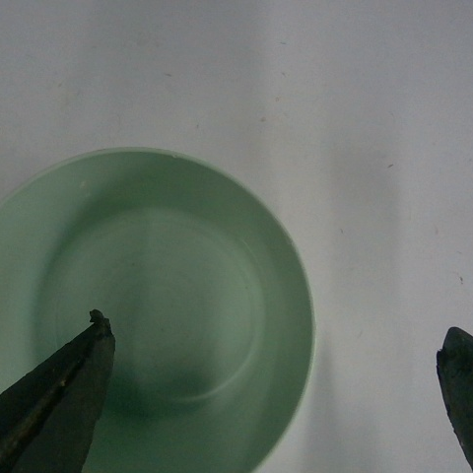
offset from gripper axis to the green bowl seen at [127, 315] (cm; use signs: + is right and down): (-6, 4)
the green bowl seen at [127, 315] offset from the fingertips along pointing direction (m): 0.05
